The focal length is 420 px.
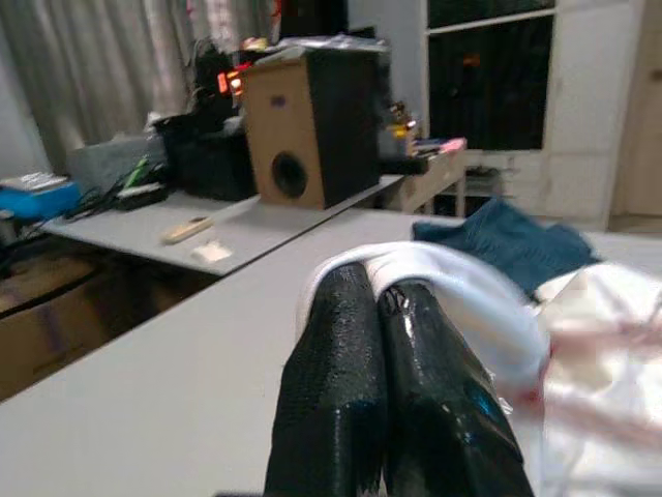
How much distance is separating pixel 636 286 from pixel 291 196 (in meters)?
0.792

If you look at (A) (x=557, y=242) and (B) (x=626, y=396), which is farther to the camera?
(A) (x=557, y=242)

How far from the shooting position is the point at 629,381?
258mm

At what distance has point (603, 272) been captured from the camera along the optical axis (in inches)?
13.83

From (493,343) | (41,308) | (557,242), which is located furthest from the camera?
(41,308)

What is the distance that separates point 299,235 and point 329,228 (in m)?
0.066

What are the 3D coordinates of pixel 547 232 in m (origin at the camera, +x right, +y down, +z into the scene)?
(0.305, -0.023, 0.585)

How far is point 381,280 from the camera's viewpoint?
0.083 meters

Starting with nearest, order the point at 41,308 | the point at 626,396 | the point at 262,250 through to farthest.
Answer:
the point at 626,396
the point at 262,250
the point at 41,308

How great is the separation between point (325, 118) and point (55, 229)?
2.504ft

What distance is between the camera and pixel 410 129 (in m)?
1.325

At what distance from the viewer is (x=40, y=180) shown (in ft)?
4.004

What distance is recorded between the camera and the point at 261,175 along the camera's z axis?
42.22 inches

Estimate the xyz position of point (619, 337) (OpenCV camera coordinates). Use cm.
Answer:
(20.1, 6.2, 28.9)

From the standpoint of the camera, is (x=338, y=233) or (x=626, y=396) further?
(x=338, y=233)

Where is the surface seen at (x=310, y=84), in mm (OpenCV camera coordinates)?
(-46, -354, 895)

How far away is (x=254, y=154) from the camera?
1.062 m

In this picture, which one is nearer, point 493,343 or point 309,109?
point 493,343

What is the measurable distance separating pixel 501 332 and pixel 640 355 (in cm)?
25.8

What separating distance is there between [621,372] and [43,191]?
53.88 inches

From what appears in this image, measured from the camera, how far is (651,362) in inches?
11.06

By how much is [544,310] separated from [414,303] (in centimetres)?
29.7

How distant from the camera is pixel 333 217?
93.1cm
